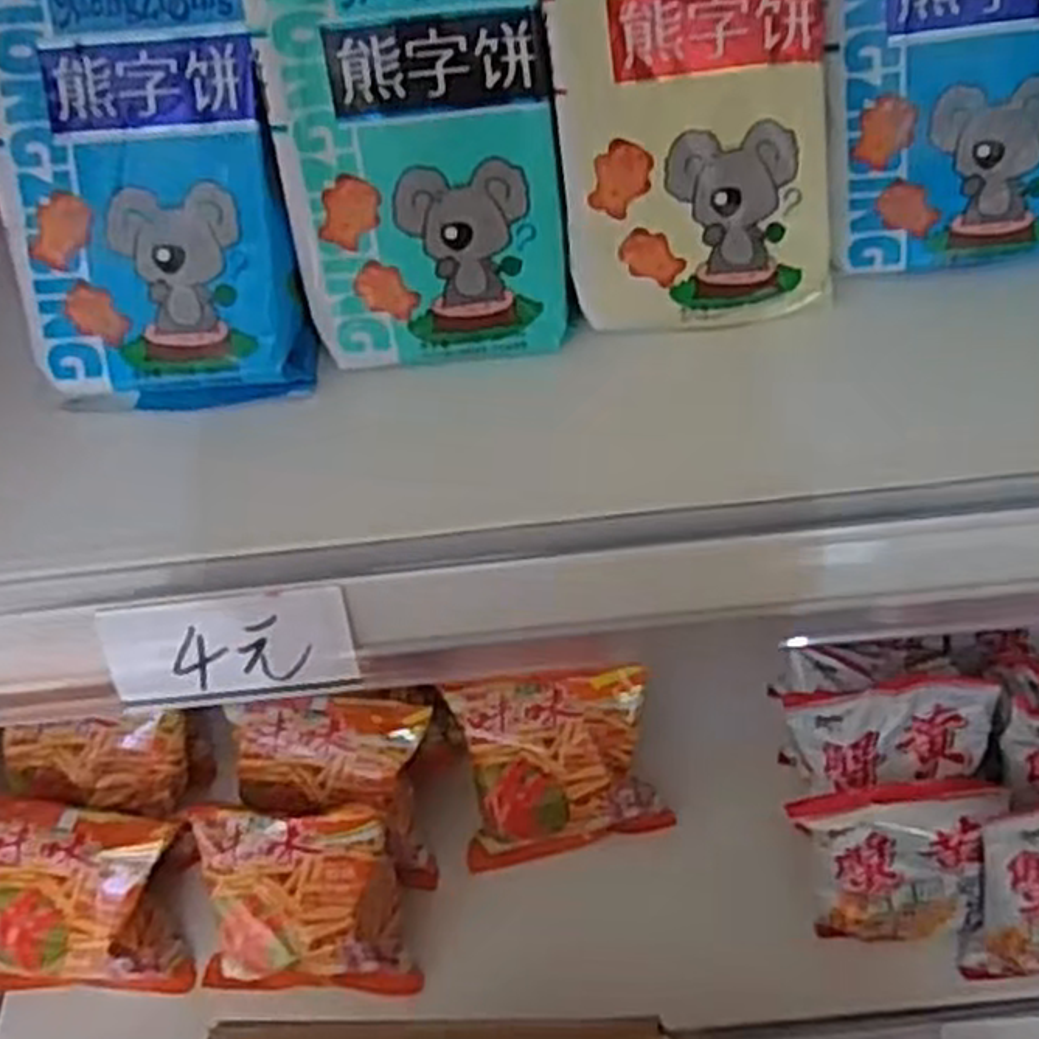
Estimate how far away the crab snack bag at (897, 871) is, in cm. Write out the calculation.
Endpoints: (785, 807), (1009, 807)
Real span ≈ 13.8 cm
Span in pixels = 1009 − 785 = 224 px
Focal length ≈ 1130 px
Distance from the camera = focal length × real span ÷ span in pixels = 1130 × 13.8 ÷ 224 = 69.6 cm
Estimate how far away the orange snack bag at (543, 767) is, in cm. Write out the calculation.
Endpoints: (468, 849), (674, 814)
Real span ≈ 14.2 cm
Span in pixels = √((674 − 468)² + (849 − 814)²) = 209 px
Distance from the camera = focal length × real span ÷ span in pixels = 1130 × 14.2 ÷ 209 = 76.8 cm
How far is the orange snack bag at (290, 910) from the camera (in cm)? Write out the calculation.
Endpoints: (189, 813), (419, 989)
Real span ≈ 18.6 cm
Span in pixels = √((419 − 189)² + (989 − 813)²) = 290 px
Distance from the camera = focal length × real span ÷ span in pixels = 1130 × 18.6 ÷ 290 = 72.5 cm
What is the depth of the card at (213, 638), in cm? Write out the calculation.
Endpoints: (103, 662), (353, 631)
Real span ≈ 7.8 cm
Span in pixels = √((353 − 103)² + (662 − 631)²) = 252 px
Distance from the camera = focal length × real span ÷ span in pixels = 1130 × 7.8 ÷ 252 = 35.0 cm
